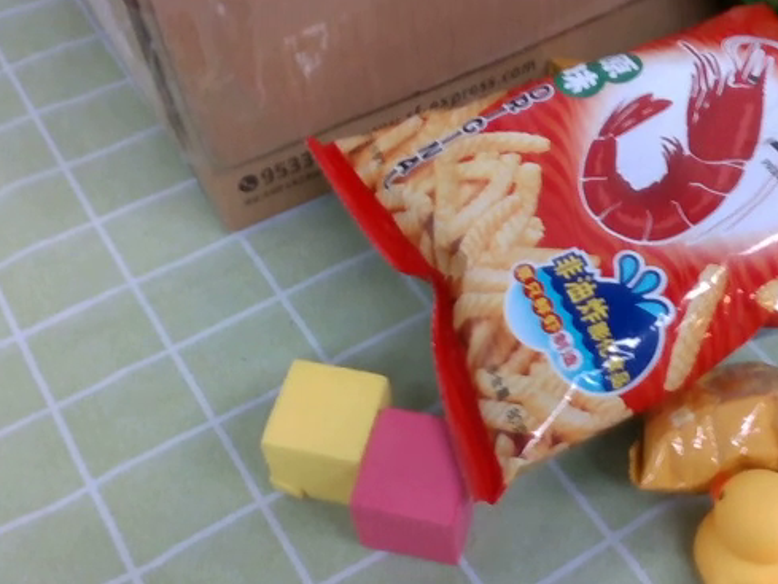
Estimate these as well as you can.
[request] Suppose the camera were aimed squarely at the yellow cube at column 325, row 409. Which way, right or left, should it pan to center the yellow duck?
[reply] Right
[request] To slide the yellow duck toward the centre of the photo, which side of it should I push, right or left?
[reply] Right
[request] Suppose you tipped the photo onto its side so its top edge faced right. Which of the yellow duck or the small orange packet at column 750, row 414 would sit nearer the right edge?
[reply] The small orange packet
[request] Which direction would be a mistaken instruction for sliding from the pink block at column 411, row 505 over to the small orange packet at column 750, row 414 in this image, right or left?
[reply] Left
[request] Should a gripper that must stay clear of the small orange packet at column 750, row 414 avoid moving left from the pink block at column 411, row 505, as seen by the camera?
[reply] No
